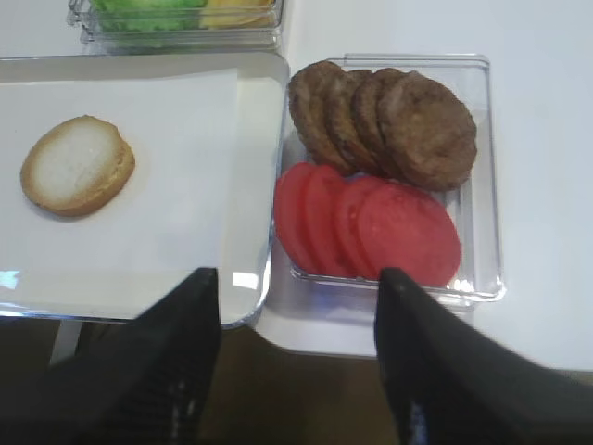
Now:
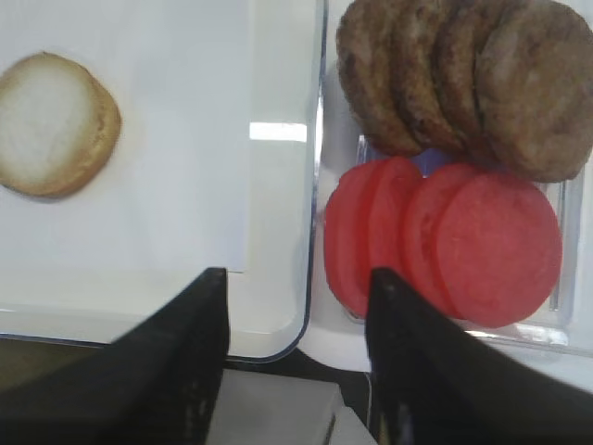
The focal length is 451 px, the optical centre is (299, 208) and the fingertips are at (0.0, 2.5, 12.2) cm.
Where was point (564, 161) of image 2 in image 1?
[446, 173]
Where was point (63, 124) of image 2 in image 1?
[91, 161]
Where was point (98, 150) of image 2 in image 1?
[115, 178]
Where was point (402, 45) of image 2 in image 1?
[330, 94]
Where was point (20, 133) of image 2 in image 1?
[57, 167]
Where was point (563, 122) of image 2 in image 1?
[443, 150]
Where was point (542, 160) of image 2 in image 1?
[428, 168]
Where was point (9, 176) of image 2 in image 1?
[42, 197]
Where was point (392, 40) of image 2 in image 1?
[325, 94]
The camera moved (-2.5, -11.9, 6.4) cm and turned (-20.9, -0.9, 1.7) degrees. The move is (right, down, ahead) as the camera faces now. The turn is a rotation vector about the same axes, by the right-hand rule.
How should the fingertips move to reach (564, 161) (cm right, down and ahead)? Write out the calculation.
Same point in image 1: (446, 173)
Lens distortion: small
With the camera's turn undone = (446, 173) rotated by (20.9, 0.9, -1.7) degrees = (466, -12)
Shift in y = -12 - 161 = -173 px
Pixels from centre = -12 - 208 = -220 px
Depth = (focal length * move down - pixels from centre * move ahead) / shift = (451 * (-11.9) - (-220) * 6.4) / (-173) = (-5366.9 - (-1408)) / (-173) = -3958.9 / (-173) = 22.9 cm
Right of the camera: about 13.3 cm
Down from the camera: about -2.3 cm
From the fingertips = (right, down, depth) - fingertips = (13.3, -2.3, 22.9) - (0.0, 2.5, 12.2) = (13.3, -4.8, 10.7) cm
Between the fingers? no
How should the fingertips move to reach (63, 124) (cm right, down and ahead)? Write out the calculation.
Same point in image 1: (91, 161)
Lens distortion: small
With the camera's turn undone = (91, 161) rotated by (20.9, 0.9, -1.7) degrees = (73, -12)
Shift in y = -12 - 124 = -136 px
Pixels from centre = -12 - 208 = -220 px
Depth = (focal length * move down - pixels from centre * move ahead) / shift = (451 * (-11.9) - (-220) * 6.4) / (-136) = (-5366.9 - (-1408)) / (-136) = -3958.9 / (-136) = 29.1 cm
Right of the camera: about -15.0 cm
Down from the camera: about -5.3 cm
From the fingertips = (right, down, depth) - fingertips = (-15.0, -5.3, 29.1) - (0.0, 2.5, 12.2) = (-15.0, -7.8, 16.9) cm
Between the fingers? no
